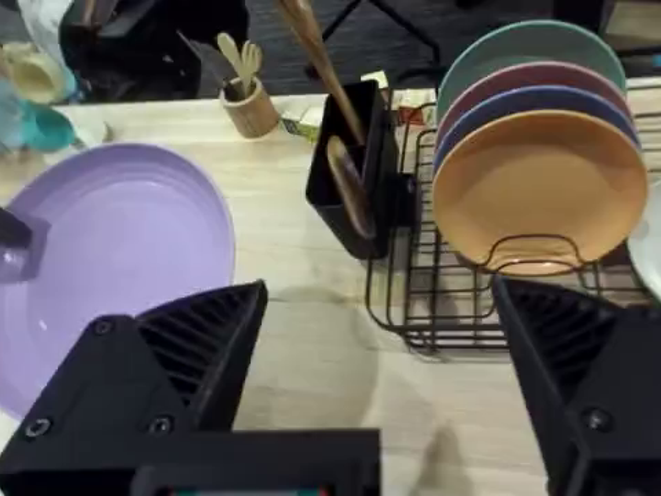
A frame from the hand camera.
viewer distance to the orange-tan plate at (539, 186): 43 centimeters
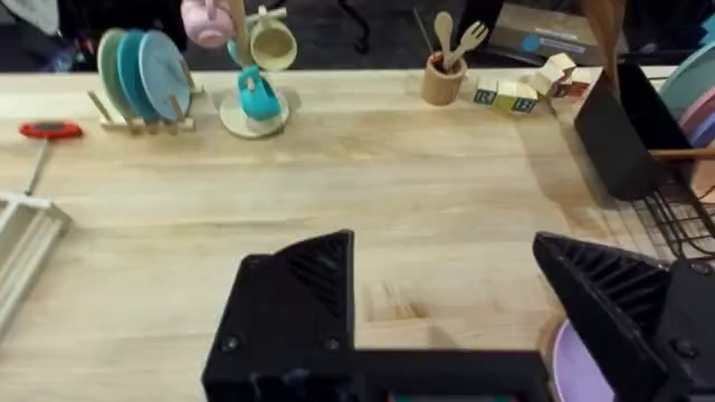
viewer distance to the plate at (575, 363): 46 centimeters
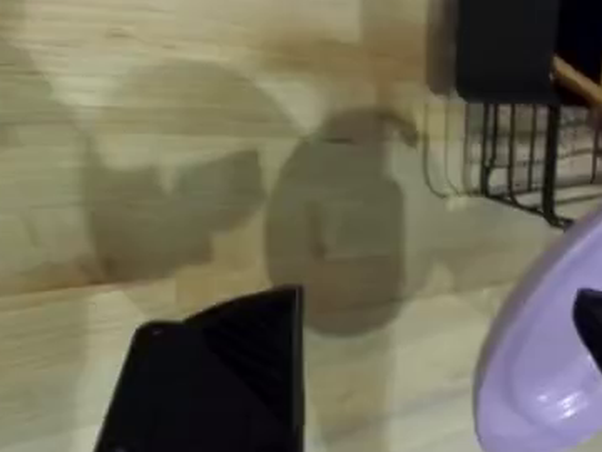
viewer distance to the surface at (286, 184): 44 centimeters
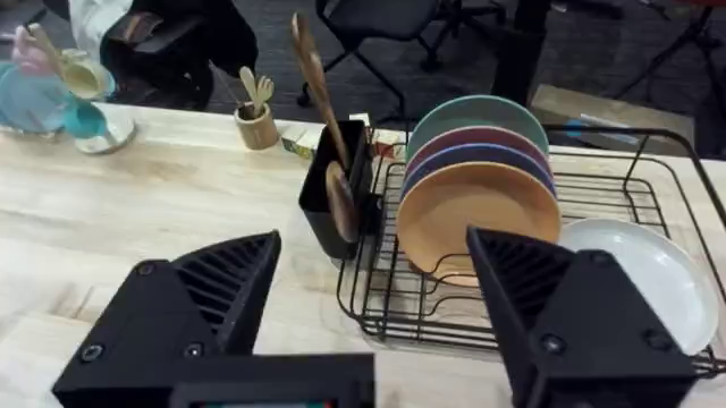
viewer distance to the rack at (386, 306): 50 centimeters
